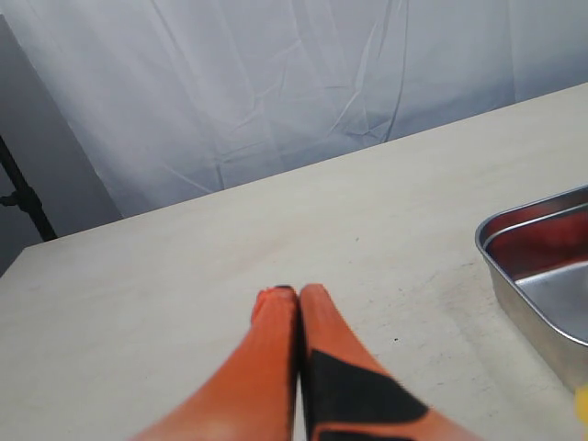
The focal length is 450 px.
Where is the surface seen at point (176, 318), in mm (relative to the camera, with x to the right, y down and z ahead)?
(-116, 119, 458)

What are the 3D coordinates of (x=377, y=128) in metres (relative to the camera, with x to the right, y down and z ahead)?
(0.140, -0.119, 0.749)

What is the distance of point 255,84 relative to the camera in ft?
2.296

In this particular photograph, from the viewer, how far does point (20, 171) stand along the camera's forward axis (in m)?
0.727

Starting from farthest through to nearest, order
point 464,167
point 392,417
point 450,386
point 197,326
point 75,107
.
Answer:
point 75,107 → point 464,167 → point 197,326 → point 450,386 → point 392,417

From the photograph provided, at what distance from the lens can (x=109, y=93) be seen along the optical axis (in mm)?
693

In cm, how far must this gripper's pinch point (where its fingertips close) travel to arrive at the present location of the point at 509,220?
29.3

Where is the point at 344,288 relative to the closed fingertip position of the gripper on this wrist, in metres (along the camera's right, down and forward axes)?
(0.047, 0.051, 0.308)

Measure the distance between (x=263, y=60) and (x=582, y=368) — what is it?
564 millimetres

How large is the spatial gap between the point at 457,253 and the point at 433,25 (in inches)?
15.99

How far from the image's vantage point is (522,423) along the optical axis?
27.7 centimetres

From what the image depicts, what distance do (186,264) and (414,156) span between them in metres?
0.336

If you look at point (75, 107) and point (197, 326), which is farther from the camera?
point (75, 107)

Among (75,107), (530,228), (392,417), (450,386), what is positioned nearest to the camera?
(392,417)

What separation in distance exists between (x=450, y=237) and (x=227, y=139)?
1.354 ft

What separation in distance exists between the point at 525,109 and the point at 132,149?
0.604 m

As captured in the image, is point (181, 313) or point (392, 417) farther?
point (181, 313)

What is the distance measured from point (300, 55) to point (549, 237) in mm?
448

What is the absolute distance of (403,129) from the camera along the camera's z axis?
75.4cm

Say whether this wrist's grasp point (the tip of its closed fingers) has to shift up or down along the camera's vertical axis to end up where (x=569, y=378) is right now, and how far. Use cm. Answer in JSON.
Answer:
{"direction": "down", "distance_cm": 7.7}

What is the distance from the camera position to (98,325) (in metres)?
0.482

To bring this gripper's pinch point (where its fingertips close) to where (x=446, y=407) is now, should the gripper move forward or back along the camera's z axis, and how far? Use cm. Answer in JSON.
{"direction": "forward", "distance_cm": 17.9}

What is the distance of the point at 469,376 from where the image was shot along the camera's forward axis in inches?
12.35

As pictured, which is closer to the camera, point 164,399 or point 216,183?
point 164,399

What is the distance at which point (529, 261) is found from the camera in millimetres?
374

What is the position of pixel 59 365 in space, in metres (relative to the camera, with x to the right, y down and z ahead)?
(-0.227, 0.160, 0.444)

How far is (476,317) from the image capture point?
1.170 feet
